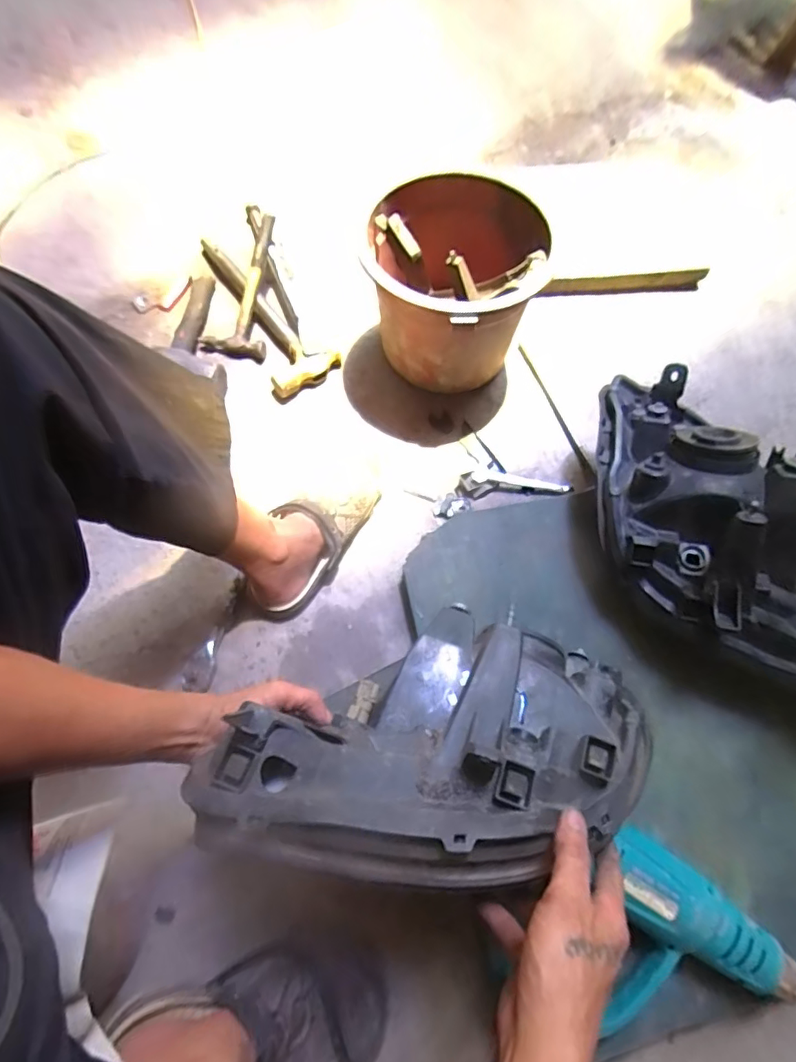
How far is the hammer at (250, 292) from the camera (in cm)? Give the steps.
Edges: (274, 217), (206, 351)
True size across the view: about 24.9 cm
Apparent size = sqrt((274 - 206)^2 + (351 - 217)^2) = 150 px
Focal length: about 530 px
Distance from the camera = focal length * true size / apparent size = 530 * 24.9 / 150 = 88.0 cm
